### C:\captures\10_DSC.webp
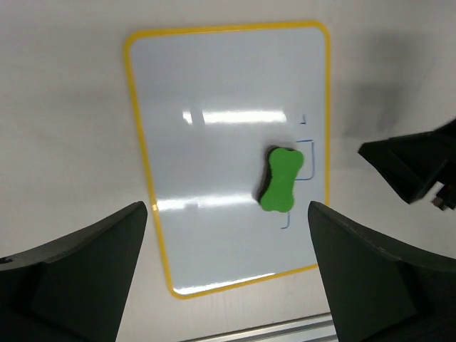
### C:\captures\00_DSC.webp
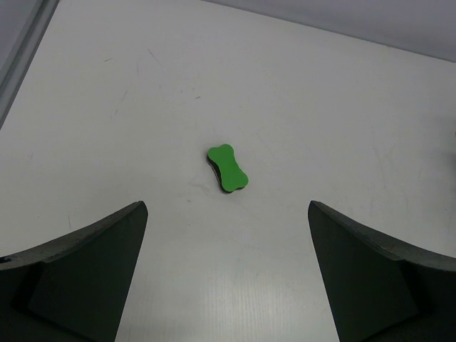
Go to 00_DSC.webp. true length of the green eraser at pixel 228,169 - 7.1cm.
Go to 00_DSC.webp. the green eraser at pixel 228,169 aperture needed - 3.6cm.
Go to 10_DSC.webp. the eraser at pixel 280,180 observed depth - 30.9cm.
